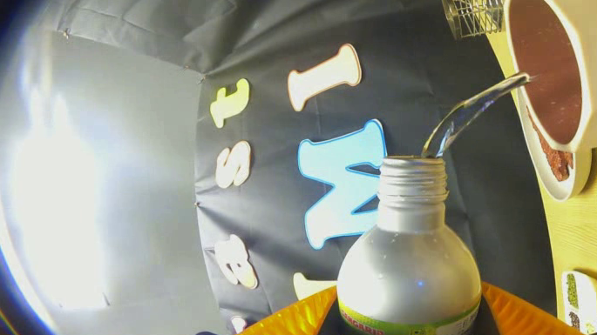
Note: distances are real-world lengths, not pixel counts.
the spot at (437, 240)–the spot at (323, 141) distance: 69.8 centimeters.
more distant of the spot at (323, 141) / the spot at (546, 113): The spot at (323, 141).
range to the spot at (512, 165): 44.9 centimeters.
the spot at (543, 56) / the spot at (546, 113) distance: 2.8 centimeters.
Euclidean the spot at (198, 248)–the spot at (512, 165): 125.2 centimeters.
measured depth of the spot at (543, 56): 7.4 centimeters.
